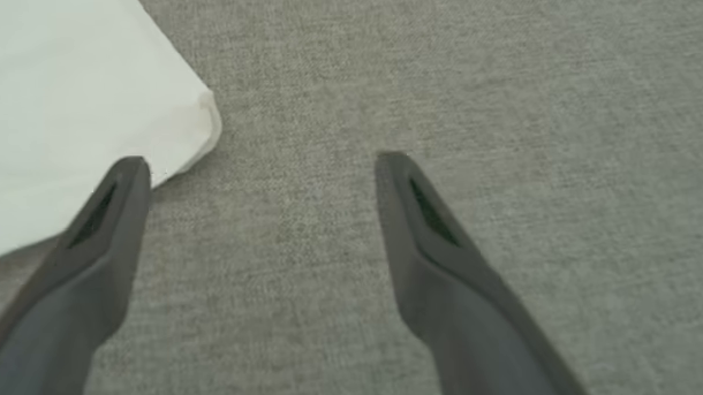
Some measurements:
Say the depth of pixel (44, 129). Use cm. Return JSON.
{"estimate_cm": 12.6}

How far is pixel (111, 42) from where the picture was taken? Use cm. Return JSON.
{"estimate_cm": 13.9}

Please determine whether pixel (640, 301) is closer to the camera than pixel (678, 74). Return JSON.
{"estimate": true}

Distance of pixel (466, 310) from the lens? Use cm. Return JSON.
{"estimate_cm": 8.1}

Is pixel (188, 388) in front of pixel (22, 43), as seen from the camera? Return JSON.
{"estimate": true}

